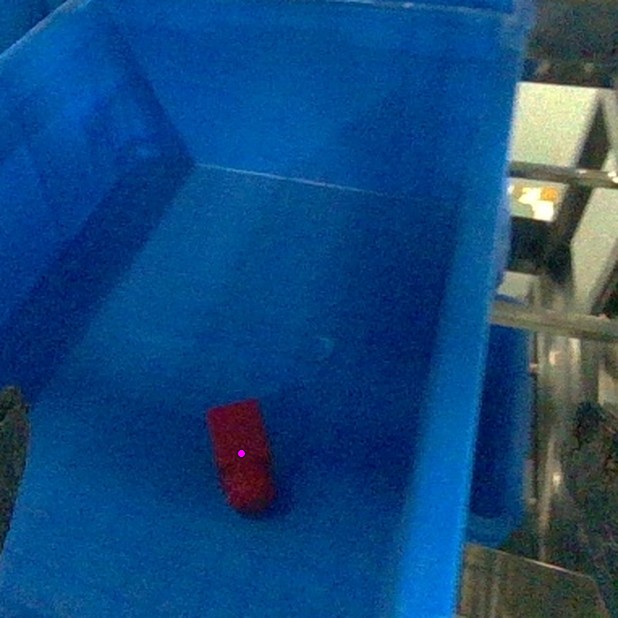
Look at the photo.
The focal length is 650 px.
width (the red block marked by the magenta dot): 0.031 m.
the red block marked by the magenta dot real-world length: 0.062 m.
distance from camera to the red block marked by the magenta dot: 0.357 m.
